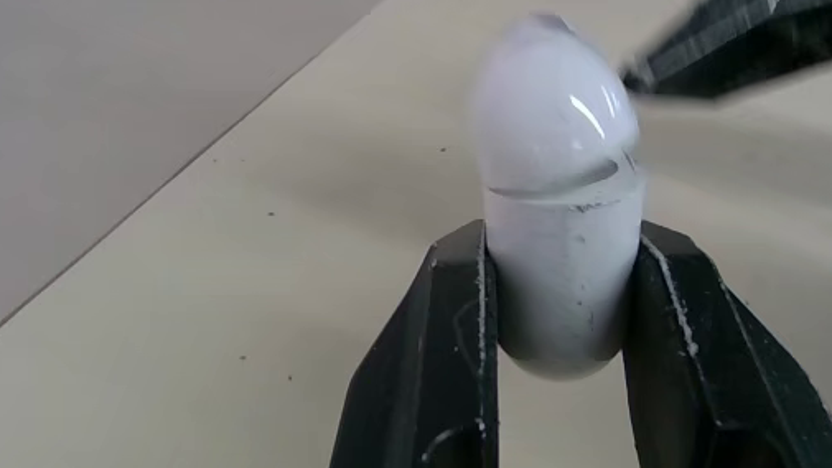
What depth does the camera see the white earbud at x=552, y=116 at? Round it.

Close to 7 cm.

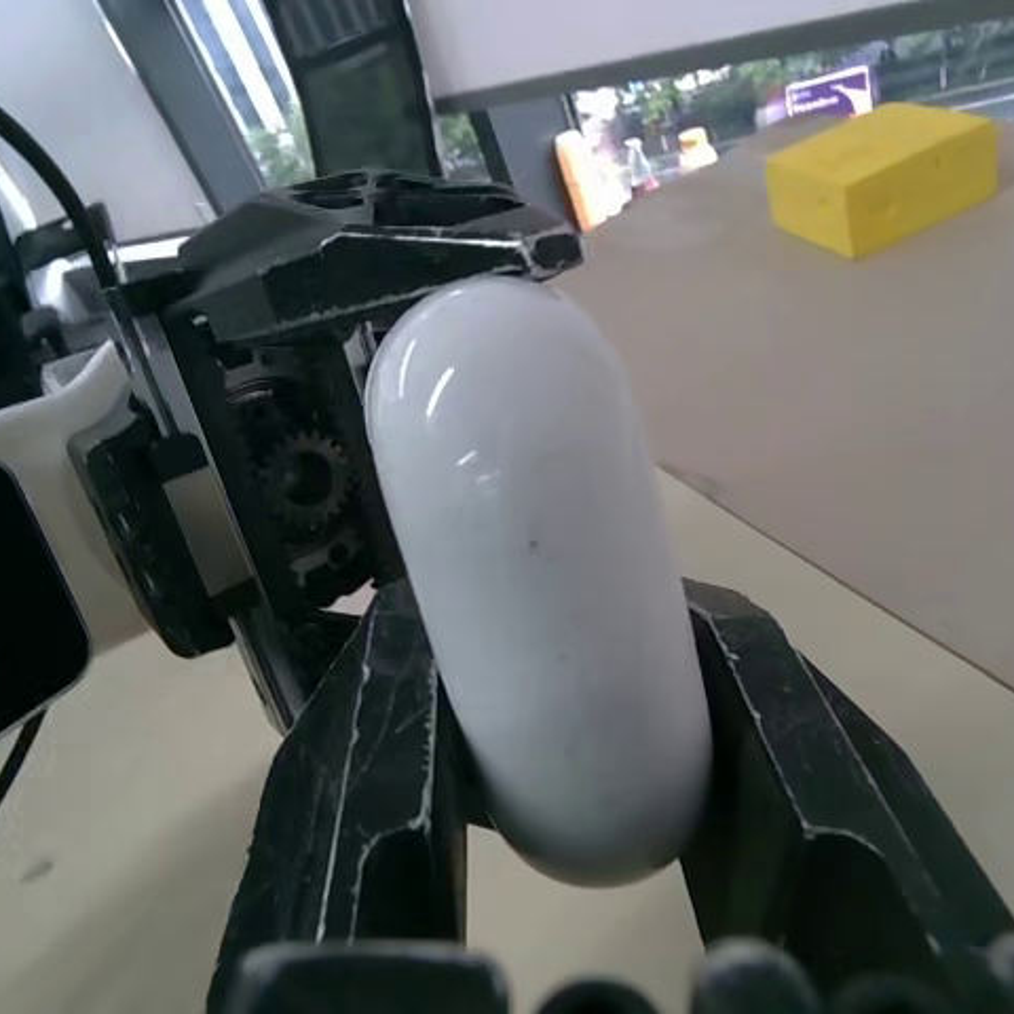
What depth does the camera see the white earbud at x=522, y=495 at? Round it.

Close to 6 cm.

